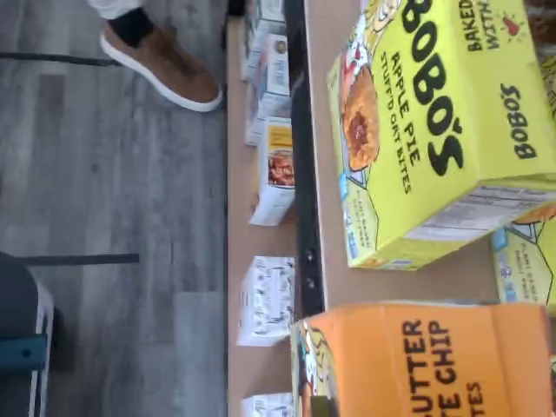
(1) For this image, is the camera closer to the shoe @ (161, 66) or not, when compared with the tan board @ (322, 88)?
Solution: Nope.
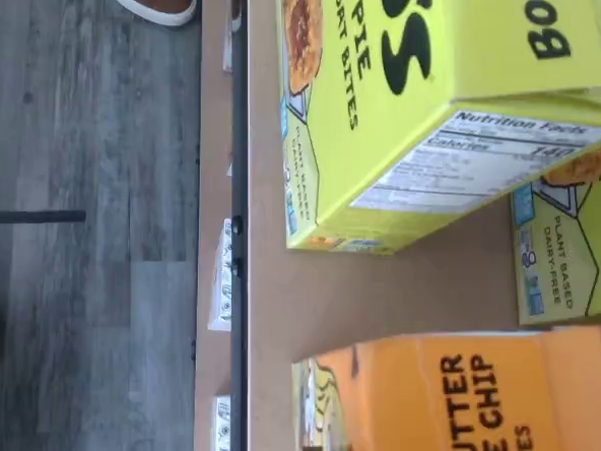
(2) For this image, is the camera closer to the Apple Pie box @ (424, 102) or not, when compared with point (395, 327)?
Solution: Yep.
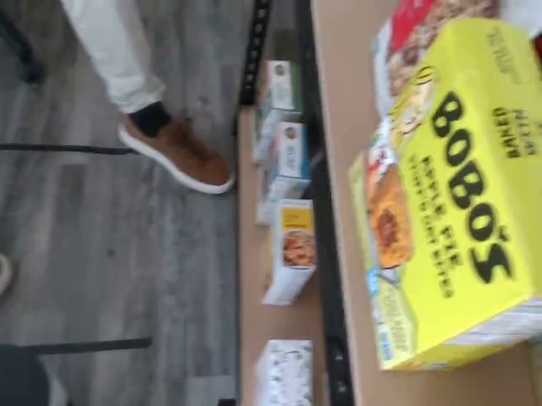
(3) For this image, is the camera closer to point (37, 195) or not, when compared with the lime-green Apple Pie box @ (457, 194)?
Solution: Nope.
